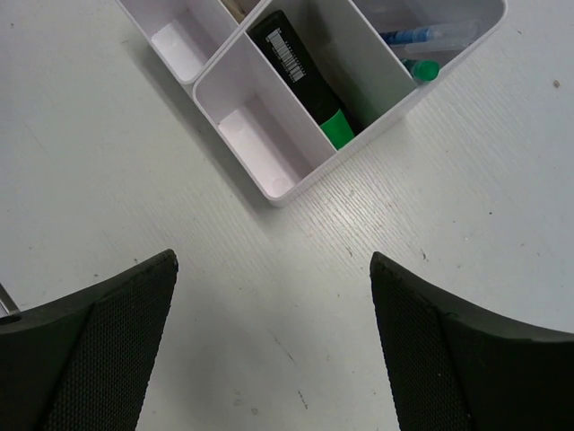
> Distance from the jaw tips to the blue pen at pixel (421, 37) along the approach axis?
13.4 cm
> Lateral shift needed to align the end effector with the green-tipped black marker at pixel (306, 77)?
1.8 cm right
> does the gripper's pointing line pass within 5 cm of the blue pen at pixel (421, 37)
no
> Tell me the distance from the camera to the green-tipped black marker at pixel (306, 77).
22.3 cm
